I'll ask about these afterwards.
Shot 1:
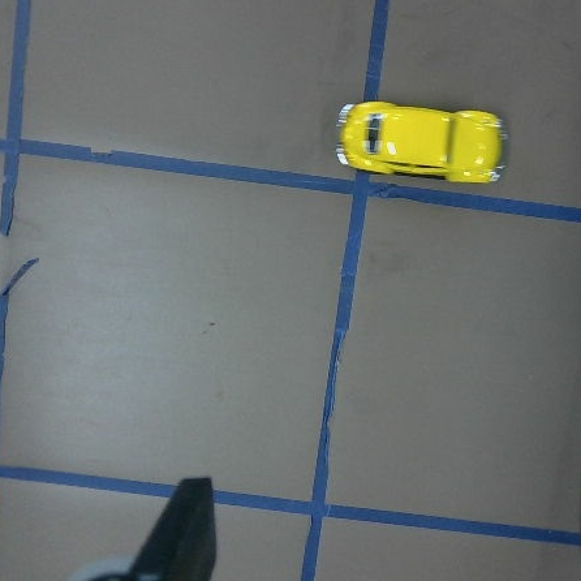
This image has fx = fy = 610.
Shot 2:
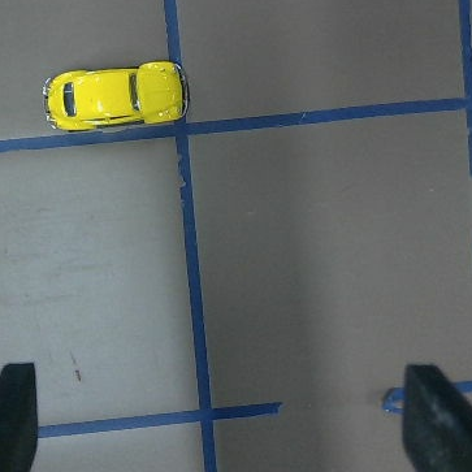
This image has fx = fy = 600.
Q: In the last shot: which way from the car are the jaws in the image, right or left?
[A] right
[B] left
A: [A]
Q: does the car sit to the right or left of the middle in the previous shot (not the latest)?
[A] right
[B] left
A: [A]
